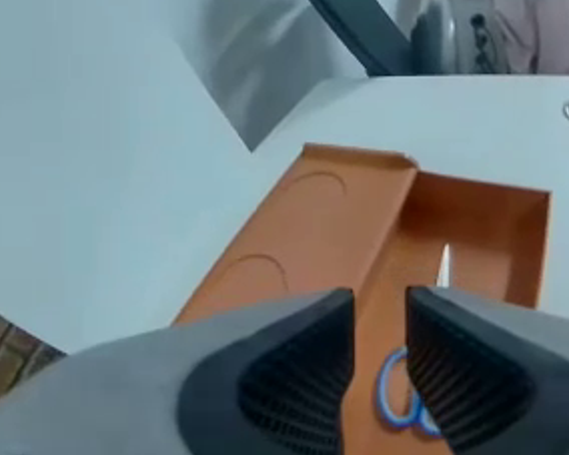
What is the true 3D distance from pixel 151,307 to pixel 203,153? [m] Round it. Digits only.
0.24
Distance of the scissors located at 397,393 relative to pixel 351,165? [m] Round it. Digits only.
0.21
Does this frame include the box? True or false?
True.
